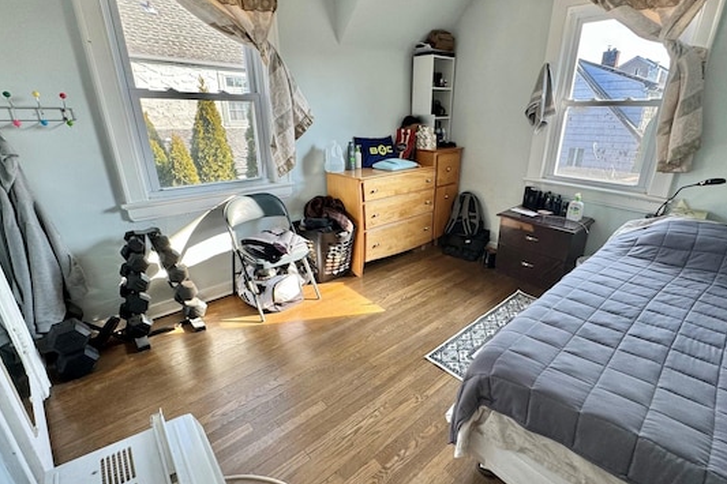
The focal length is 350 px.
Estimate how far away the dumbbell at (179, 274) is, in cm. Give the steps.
Edges: (167, 277), (189, 273)
Real size ≈ 13.5 cm
Apparent size = sqrt((189 - 167)^2 + (277 - 273)^2) = 22 px
Depth = focal length * real size / apparent size = 350 * 13.5 / 22 = 214.8 cm
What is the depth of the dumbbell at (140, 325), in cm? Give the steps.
Edges: (125, 327), (151, 327)
Real size ≈ 16.0 cm
Apparent size = 151 - 125 = 26 px
Depth = focal length * real size / apparent size = 350 * 16.0 / 26 = 215.4 cm
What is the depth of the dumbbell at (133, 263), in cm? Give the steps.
Edges: (120, 267), (148, 267)
Real size ≈ 15.6 cm
Apparent size = 148 - 120 = 28 px
Depth = focal length * real size / apparent size = 350 * 15.6 / 28 = 195.0 cm
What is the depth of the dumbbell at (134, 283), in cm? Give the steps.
Edges: (119, 284), (149, 284)
Real size ≈ 17.5 cm
Apparent size = 149 - 119 = 30 px
Depth = focal length * real size / apparent size = 350 * 17.5 / 30 = 204.2 cm
